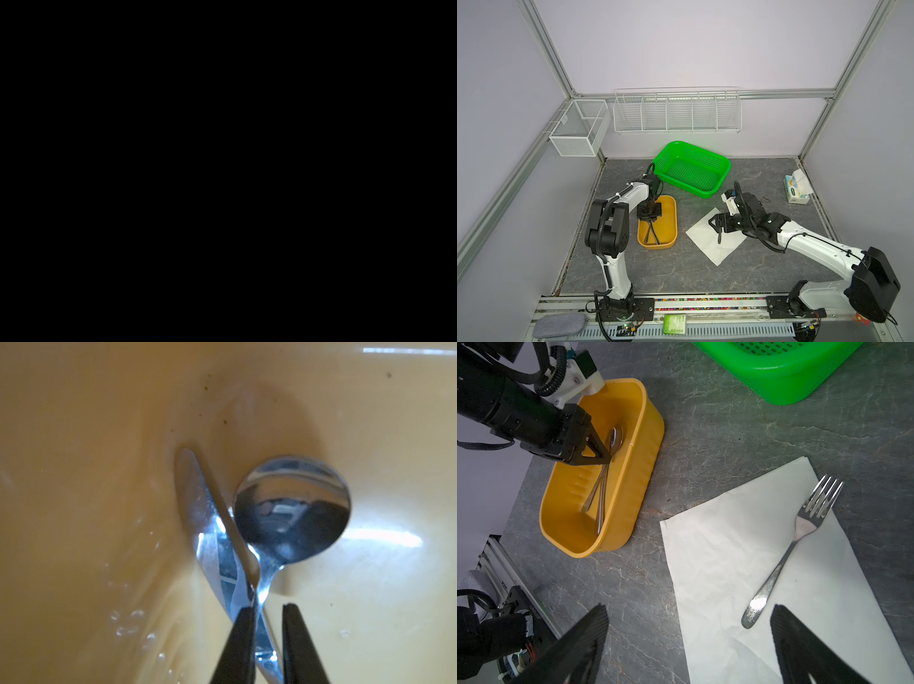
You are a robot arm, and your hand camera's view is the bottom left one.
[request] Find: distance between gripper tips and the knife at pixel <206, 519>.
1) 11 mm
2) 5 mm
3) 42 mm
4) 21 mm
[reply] 3
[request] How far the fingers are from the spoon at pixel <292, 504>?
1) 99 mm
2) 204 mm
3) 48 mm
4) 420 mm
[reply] 3
